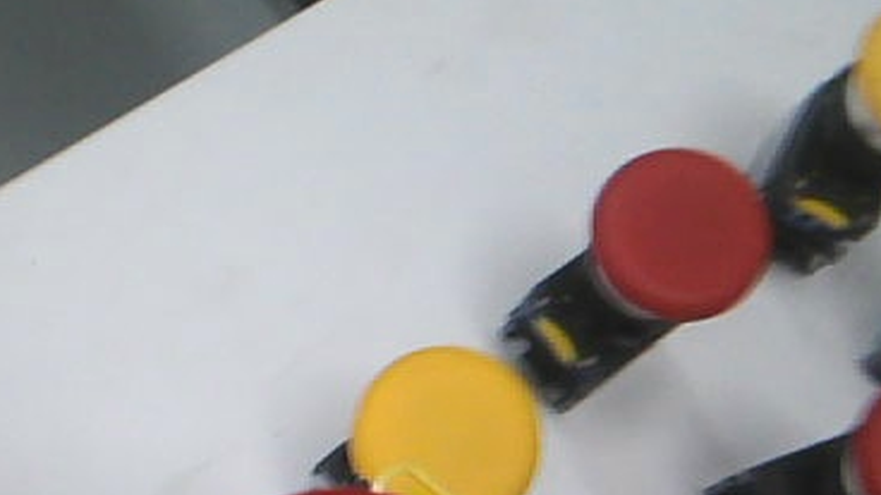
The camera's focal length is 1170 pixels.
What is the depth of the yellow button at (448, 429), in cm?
22.8
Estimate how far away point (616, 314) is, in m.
0.26
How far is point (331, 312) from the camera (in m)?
0.32
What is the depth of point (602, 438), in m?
0.31
